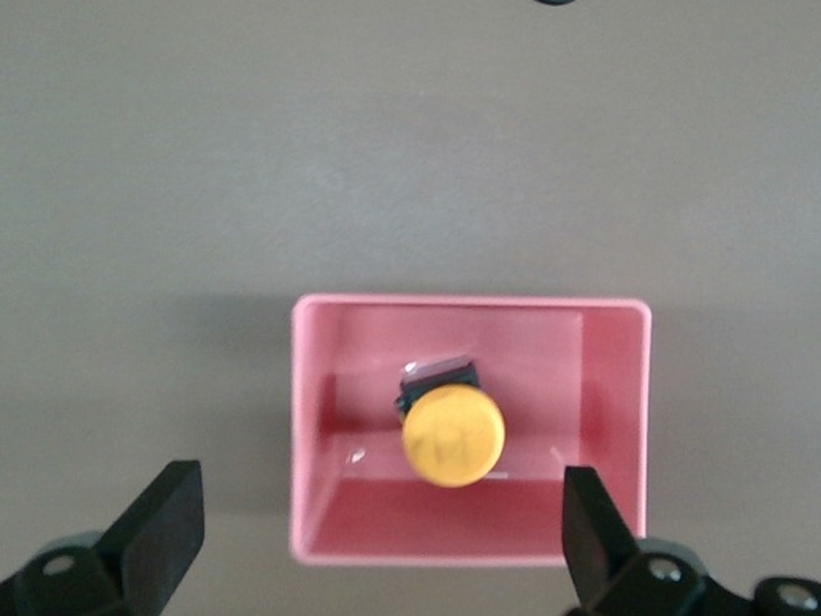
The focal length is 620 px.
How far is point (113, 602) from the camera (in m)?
0.10
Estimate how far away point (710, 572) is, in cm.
32.1
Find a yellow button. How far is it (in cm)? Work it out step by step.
Position in the image: (454, 428)
Edge pixels: (403, 436), (504, 436)
Size in pixels = 504 − 403 = 101 px
Physical size ≈ 3.9 cm
Depth = focal length × physical size ÷ size in pixels = 620 × 3.9 ÷ 101 = 23.9 cm
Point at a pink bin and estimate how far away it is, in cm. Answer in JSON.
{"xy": [563, 365], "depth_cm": 31.7}
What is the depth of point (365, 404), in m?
0.31
